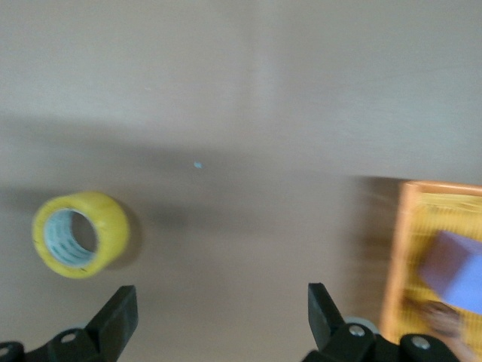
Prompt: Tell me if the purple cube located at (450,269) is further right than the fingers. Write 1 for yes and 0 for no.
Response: 1

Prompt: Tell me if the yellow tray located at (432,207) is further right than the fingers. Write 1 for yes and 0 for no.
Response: 1

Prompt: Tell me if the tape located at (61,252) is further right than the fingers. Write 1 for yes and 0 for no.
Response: 0

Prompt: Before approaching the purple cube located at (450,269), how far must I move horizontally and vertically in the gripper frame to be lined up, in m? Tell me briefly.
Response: You'd move 0.235 m right and 0.050 m down.

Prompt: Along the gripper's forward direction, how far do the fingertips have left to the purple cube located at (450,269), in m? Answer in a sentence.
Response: The approach-axis offset between the TCP and the purple cube located at (450,269) is 0.138 m.

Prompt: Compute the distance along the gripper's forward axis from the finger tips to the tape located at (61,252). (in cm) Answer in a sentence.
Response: The fingertips would draw level with the tape located at (61,252) after a forward move of 22.9 cm.

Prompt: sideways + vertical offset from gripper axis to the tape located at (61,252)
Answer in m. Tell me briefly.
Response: Go 0.236 m left and 0.063 m down.

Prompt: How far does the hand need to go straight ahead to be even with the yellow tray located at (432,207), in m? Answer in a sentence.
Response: Depth-wise, along the approach, the yellow tray located at (432,207) lies in front of the fingers by 0.178 m.

